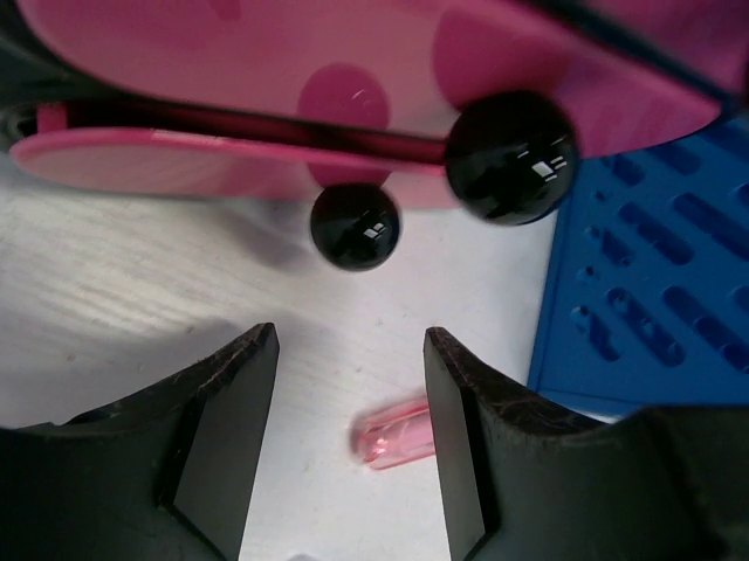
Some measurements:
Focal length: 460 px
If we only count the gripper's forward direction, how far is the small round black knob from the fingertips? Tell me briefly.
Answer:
2.0 cm ahead.
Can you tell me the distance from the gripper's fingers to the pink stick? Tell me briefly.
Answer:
Around 6.4 cm to the pink stick.
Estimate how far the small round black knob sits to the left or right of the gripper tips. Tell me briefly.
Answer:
Probably 0.2 cm to the right.
